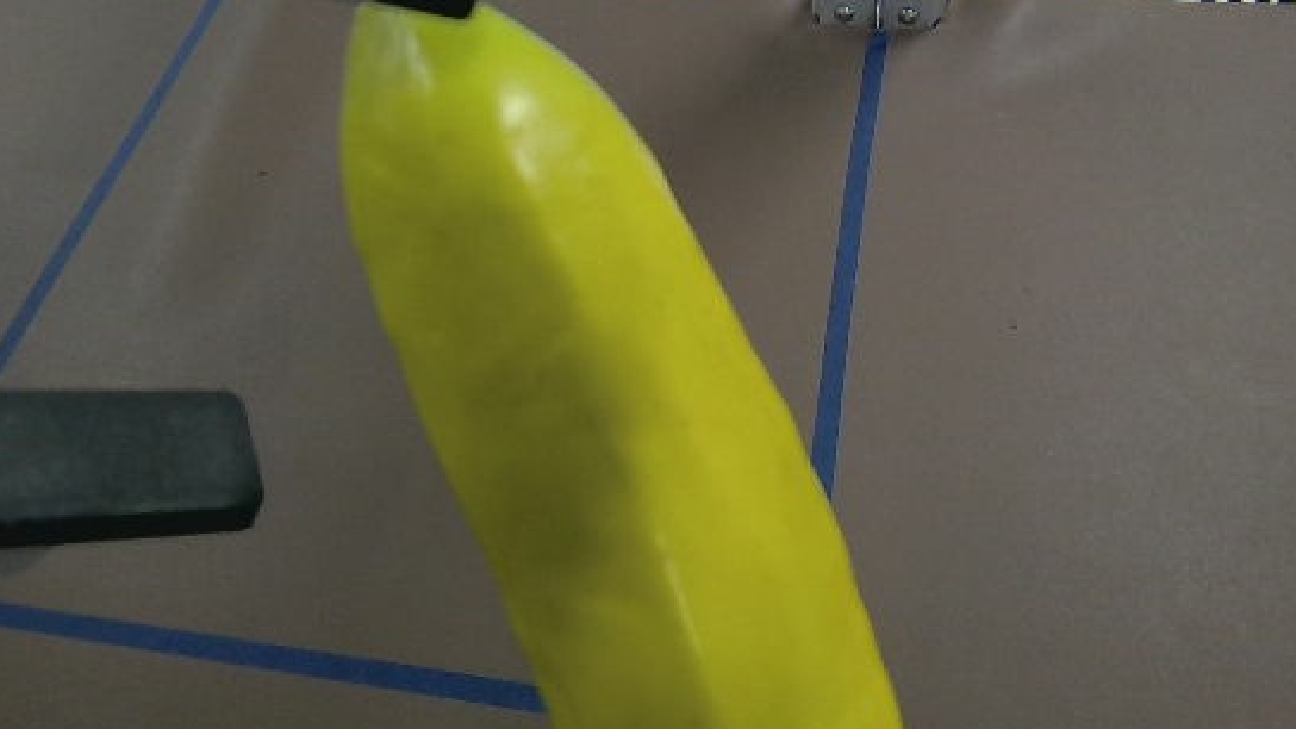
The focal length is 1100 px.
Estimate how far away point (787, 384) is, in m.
0.466
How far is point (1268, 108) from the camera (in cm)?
51.6
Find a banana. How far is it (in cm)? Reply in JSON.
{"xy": [608, 422], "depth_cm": 11.6}
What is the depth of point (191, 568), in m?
0.455
